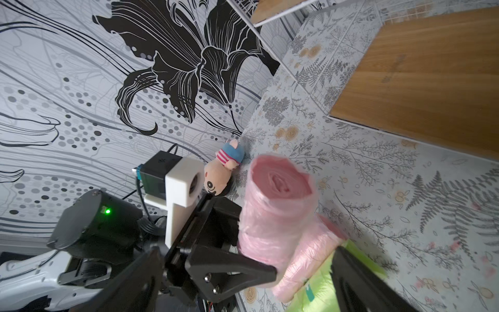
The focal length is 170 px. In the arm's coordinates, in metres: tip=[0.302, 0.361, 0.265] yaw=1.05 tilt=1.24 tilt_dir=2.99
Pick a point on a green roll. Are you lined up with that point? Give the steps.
Green roll: at (314, 298)
Going straight down, the gripper lands at: (382, 278)
Gap right in the picture: about -0.080 m
Gap up in the picture: about -0.022 m
Picture right, in the arm's axes = (cos(yaw), sin(yaw)) = (cos(1.05), sin(1.05)) = (0.498, 0.867)
Picture up, in the arm's axes = (-sin(yaw), cos(yaw)) = (-0.867, 0.498)
Move = gap right * picture right + gap up * picture up = -0.080 * (0.498, 0.867) + (-0.022) * (-0.867, 0.498) = (-0.021, -0.080) m
Goal = tip + move = (0.302, 0.361) + (-0.021, -0.080) = (0.281, 0.281) m
Distance to move = sqrt((-0.021)^2 + (-0.080)^2) = 0.083 m
Lined up (within 0.02 m)? 0.083 >= 0.02, so no
